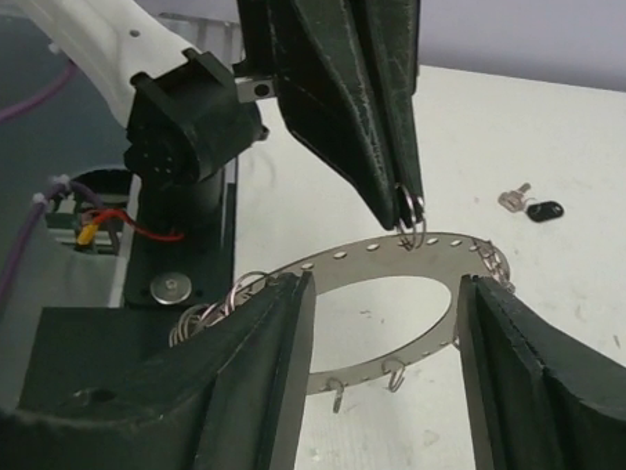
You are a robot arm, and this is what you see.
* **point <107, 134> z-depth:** 58.5 cm.
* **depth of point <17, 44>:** 64.1 cm.
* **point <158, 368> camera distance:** 9.1 cm.
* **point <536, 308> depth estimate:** 53.4 cm.
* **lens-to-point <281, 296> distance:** 12.7 cm.
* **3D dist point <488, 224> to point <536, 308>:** 10.1 cm.
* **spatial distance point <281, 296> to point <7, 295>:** 40.7 cm.
